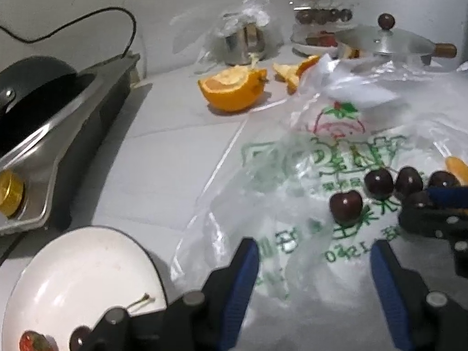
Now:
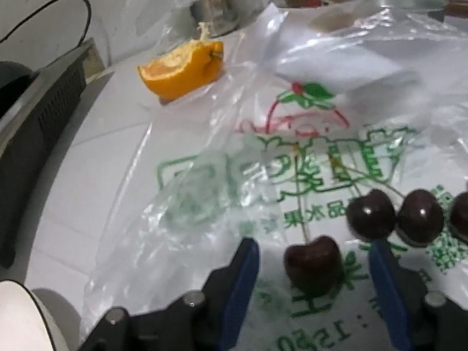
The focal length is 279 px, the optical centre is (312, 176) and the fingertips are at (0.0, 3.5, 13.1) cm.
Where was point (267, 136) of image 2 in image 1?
[313, 135]
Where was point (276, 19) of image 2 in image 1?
[331, 64]
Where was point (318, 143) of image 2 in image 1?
[342, 144]
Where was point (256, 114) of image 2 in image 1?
[310, 120]
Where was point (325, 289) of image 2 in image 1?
[352, 224]
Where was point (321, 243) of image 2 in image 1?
[352, 193]
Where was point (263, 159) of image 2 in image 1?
[309, 150]
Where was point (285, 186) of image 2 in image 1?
[322, 169]
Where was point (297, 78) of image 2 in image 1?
[339, 99]
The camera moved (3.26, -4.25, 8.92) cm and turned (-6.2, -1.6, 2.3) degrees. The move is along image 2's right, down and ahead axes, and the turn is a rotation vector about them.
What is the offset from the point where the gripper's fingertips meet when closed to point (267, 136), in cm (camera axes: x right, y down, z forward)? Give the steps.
Match in image 1: (313, 135)
Lens distortion: small
Without the rotation = (313, 135) rotated by (6.2, 1.6, -2.3) degrees = (319, 103)
Disparity in x = 319 - 267 = 52 px
Pixels from centre = 319 - 312 = 7 px
Depth = (focal length · move right - pixels from centre · move ahead) / disparity = (279 · 3.26 - 7 · 8.92) / 52 = (909.54 - 62.44) / 52 = 847.1 / 52 = 16.3 cm
Right of the camera = (x - centre x) · depth / focal length = (267 - 312) · 16.3 / 279 = -2.6 cm
Down from the camera = (y - centre y) · depth / focal length = (136 - 176) · 16.3 / 279 = -2.3 cm
From the fingertips = (right, down, depth) - fingertips = (-2.6, -2.3, 16.3) - (0.0, 3.5, 13.1) = (-2.6, -5.8, 3.2) cm
Is that point where the fingertips would close? no
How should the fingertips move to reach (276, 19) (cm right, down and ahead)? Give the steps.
Match in image 1: (331, 64)
Lens distortion: too large to triangulate
Estimated depth ≈ 11.3 cm
Right of the camera ≈ -1.7 cm
Down from the camera ≈ -7.2 cm
From the fingertips = (right, down, depth) - fingertips = (-1.7, -7.2, 11.3) - (0.0, 3.5, 13.1) = (-1.7, -10.7, -1.8) cm
Is that point where the fingertips would close? no
